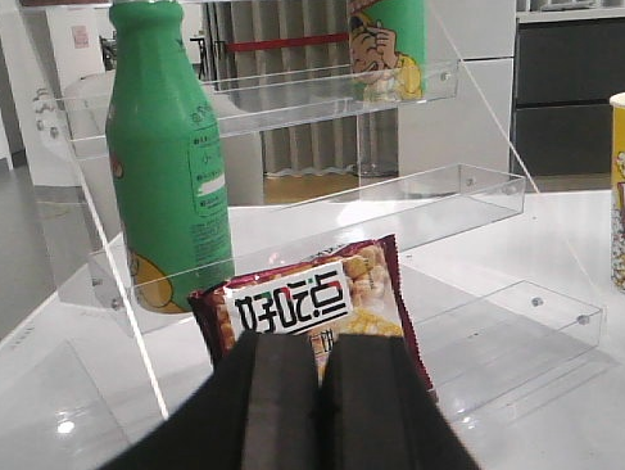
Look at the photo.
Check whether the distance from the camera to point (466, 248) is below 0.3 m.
No.
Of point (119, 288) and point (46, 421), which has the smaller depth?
point (119, 288)
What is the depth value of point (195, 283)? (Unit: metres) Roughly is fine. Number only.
0.38
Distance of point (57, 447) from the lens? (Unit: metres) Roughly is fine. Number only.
0.44
